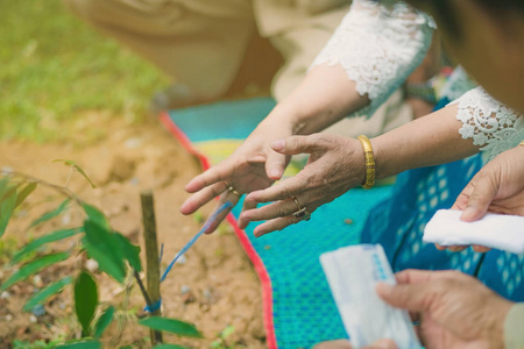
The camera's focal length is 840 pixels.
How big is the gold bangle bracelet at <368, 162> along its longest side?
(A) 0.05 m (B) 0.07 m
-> B
